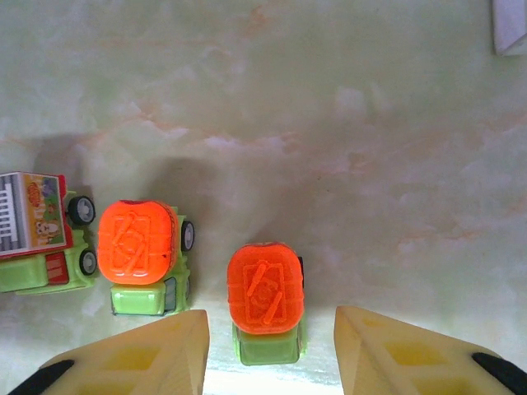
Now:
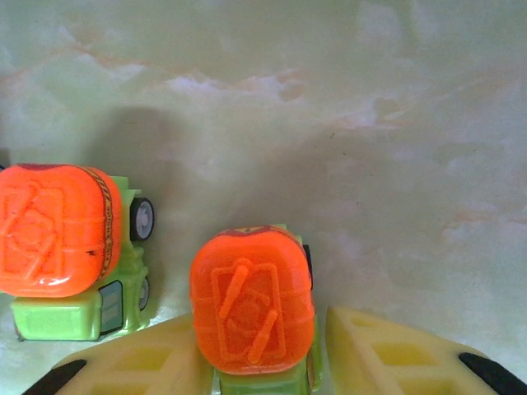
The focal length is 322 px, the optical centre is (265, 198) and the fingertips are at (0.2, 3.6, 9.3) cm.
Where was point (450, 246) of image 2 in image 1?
[402, 255]
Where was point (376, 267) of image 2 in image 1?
[351, 271]
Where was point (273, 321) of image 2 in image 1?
[279, 299]
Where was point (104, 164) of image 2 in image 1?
[158, 197]
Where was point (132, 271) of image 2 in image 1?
[180, 271]
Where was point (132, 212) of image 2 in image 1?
[182, 231]
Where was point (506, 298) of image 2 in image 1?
[443, 293]
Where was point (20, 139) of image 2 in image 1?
[100, 179]
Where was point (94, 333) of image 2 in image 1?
[160, 310]
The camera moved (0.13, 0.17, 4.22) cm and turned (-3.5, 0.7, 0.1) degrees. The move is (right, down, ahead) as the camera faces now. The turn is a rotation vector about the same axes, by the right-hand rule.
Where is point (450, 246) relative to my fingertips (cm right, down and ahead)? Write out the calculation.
Same point in image 1: (402, 255)
Lens distortion: small
Corrected for the turn = (402, 255) rotated by (3.5, -0.7, -0.1) degrees = (396, 234)
Shift in x = 396 − 450 = -54 px
Pixels from centre = 396 − 265 = 131 px
Depth = (focal length × move right − pixels from centre × move ahead) ÷ shift = (322 × 0.13 − 131 × 4.22) ÷ (-54) = (41.86 − 552.82) ÷ (-54) = -510.96 ÷ (-54) = 9.5 cm
Right of the camera = (x − centre x) × depth ÷ focal length = (450 − 265) × 9.5 ÷ 322 = 5.5 cm
Down from the camera = (y − centre y) × depth ÷ focal length = (246 − 198) × 9.5 ÷ 322 = 1.4 cm
Offset = (right, down, depth) − fingertips = (5.5, 1.4, 9.5) − (0.2, 3.6, 9.3) = (5.3, -2.2, 0.2) cm
If I closed now, would that point be between the fingertips? no
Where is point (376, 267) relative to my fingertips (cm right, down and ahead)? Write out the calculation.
Same point in image 1: (351, 271)
Lens distortion: small
Corrected for the turn = (351, 271) rotated by (3.5, -0.7, -0.1) degrees = (346, 250)
Shift in x = 346 − 376 = -30 px
Pixels from centre = 346 − 265 = 81 px
Depth = (focal length × move right − pixels from centre × move ahead) ÷ shift = (322 × 0.13 − 81 × 4.22) ÷ (-30) = (41.86 − 341.82) ÷ (-30) = -299.96 ÷ (-30) = 10.0 cm
Right of the camera = (x − centre x) × depth ÷ focal length = (376 − 265) × 10.0 ÷ 322 = 3.4 cm
Down from the camera = (y − centre y) × depth ÷ focal length = (267 − 198) × 10.0 ÷ 322 = 2.1 cm
Offset = (right, down, depth) − fingertips = (3.4, 2.1, 10.0) − (0.2, 3.6, 9.3) = (3.2, -1.5, 0.7) cm
If I closed now, would that point be between the fingertips? maybe
